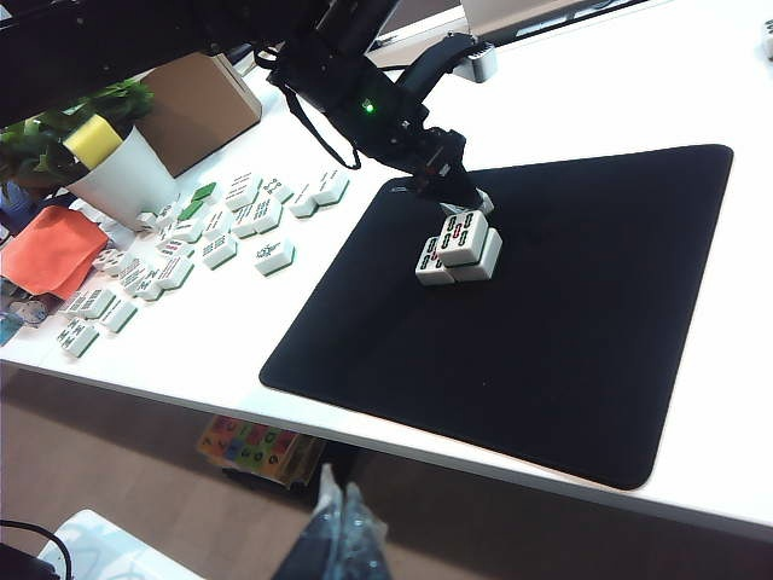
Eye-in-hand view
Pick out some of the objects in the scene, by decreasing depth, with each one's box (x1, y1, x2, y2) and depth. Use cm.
1. orange cloth: [0, 207, 107, 300], 94.9 cm
2. white plant pot: [66, 128, 179, 231], 94.8 cm
3. black mat: [261, 145, 732, 489], 37.8 cm

